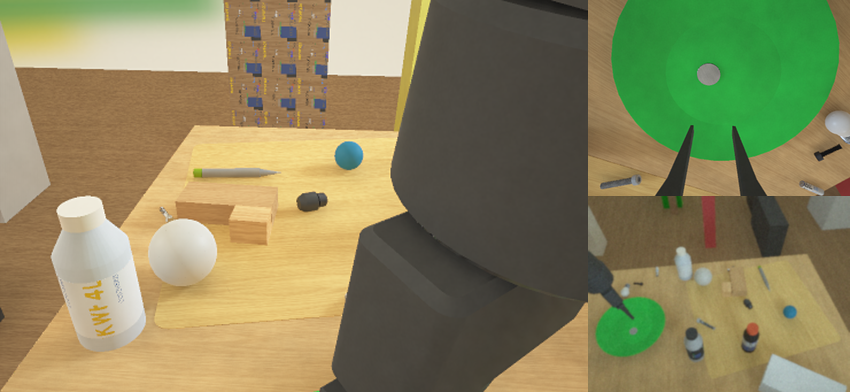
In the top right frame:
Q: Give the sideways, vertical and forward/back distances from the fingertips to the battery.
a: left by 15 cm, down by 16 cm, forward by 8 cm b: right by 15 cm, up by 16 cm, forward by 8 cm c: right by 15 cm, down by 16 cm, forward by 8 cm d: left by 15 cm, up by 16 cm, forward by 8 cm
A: c: right by 15 cm, down by 16 cm, forward by 8 cm
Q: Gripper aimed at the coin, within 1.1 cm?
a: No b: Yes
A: a: No
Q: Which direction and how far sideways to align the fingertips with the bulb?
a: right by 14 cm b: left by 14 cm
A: a: right by 14 cm
